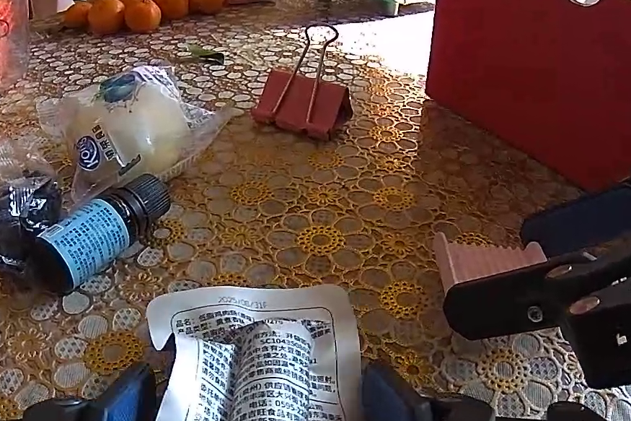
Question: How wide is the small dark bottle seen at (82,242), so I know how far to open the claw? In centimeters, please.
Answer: Roughly 2.4 centimetres.

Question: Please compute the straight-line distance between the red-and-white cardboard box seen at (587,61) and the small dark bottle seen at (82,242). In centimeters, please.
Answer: Roughly 25.7 centimetres.

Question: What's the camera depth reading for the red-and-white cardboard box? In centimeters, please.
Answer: Roughly 23.1 centimetres.

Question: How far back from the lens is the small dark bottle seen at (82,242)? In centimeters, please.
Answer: Roughly 19.5 centimetres.

